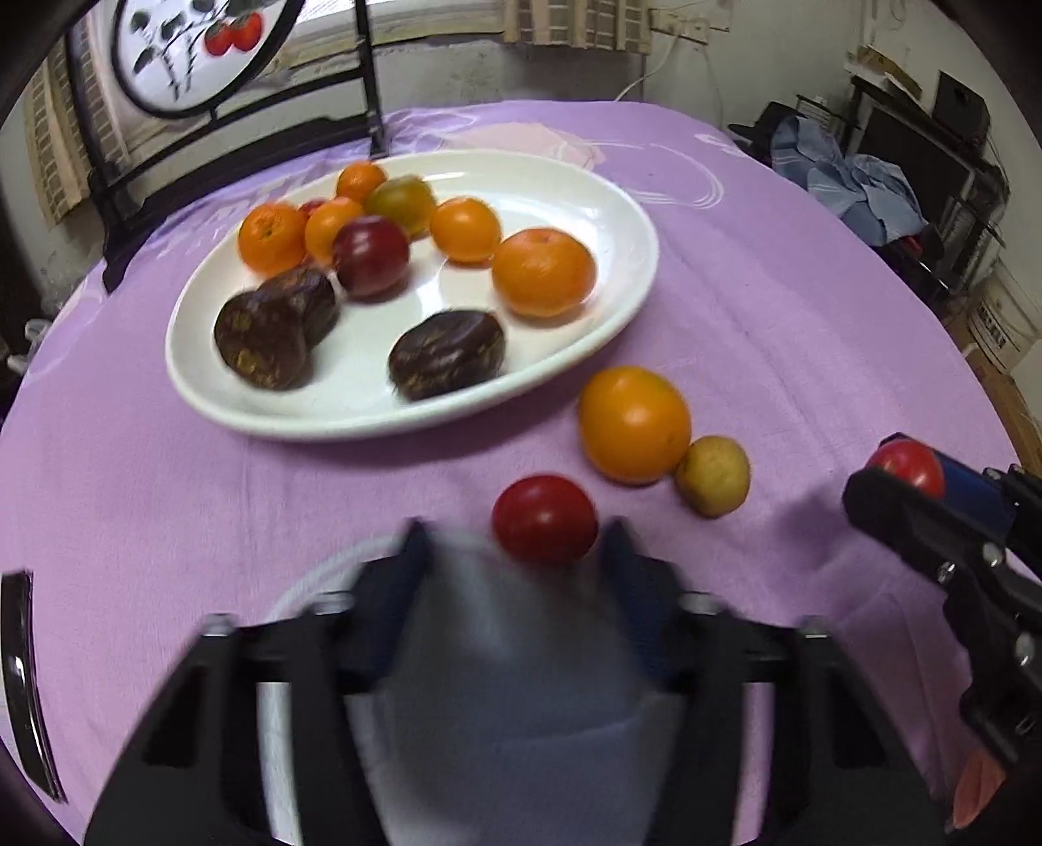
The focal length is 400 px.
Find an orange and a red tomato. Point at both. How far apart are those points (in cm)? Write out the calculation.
Orange: pixel (635, 421), depth ≈ 11.5 cm
Red tomato: pixel (544, 518), depth ≈ 10.4 cm
Gap in the image plane ≈ 3.8 cm
Depth gap = 11.5 - 10.4 = 1.1 cm
Straight-line distance = √(gap in the image plane² + depth gap²) = √(3.8² + 1.1²) = 4.0 cm
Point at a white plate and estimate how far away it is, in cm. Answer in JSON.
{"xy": [349, 397], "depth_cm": 14.6}
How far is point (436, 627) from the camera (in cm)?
10.8
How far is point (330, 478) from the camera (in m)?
0.133
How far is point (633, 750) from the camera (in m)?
0.085
